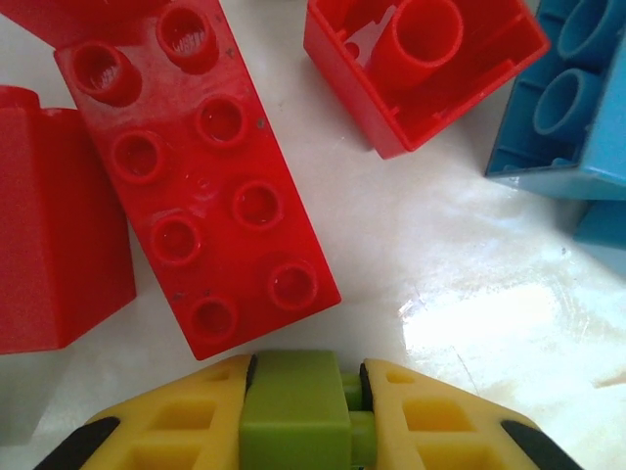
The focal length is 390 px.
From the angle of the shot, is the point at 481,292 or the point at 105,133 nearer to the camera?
the point at 105,133

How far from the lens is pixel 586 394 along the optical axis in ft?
0.334

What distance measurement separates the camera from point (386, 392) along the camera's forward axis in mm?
73

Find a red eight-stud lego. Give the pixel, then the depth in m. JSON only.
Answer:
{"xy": [201, 187], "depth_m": 0.072}

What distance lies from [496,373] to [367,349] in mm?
35

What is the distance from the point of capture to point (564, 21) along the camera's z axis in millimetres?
83

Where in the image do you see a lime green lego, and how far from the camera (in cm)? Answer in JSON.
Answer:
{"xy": [294, 416], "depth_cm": 6.6}

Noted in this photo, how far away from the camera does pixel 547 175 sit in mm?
74

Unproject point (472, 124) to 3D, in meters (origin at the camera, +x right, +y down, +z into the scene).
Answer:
(0.040, -0.027, 0.092)

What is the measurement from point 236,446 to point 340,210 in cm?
5.5

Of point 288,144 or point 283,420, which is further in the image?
point 288,144

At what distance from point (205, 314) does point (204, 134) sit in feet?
0.113

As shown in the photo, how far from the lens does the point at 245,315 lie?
0.249 ft

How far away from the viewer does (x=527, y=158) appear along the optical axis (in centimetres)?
8.4

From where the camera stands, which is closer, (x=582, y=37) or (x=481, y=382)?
(x=582, y=37)

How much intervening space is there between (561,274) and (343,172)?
62mm

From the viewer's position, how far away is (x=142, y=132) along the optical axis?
0.067 meters

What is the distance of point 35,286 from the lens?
0.061 m

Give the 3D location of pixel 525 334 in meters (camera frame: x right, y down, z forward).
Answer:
(0.057, 0.025, 0.099)
